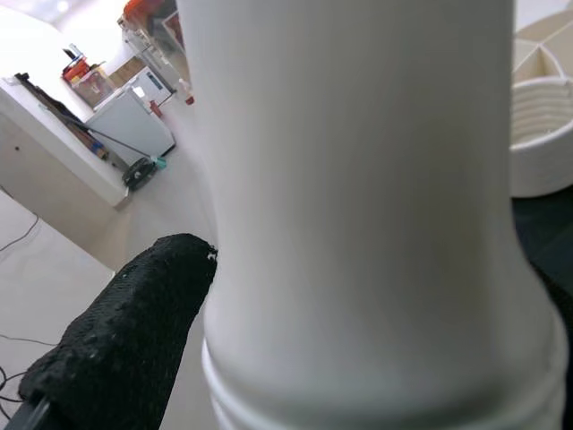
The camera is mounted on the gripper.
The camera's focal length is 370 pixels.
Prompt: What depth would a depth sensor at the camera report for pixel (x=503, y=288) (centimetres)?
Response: 6.8 cm, roughly.

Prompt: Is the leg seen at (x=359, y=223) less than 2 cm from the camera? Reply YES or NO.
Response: NO.

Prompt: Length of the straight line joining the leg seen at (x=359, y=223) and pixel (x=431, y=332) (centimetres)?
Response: roughly 2.4 cm

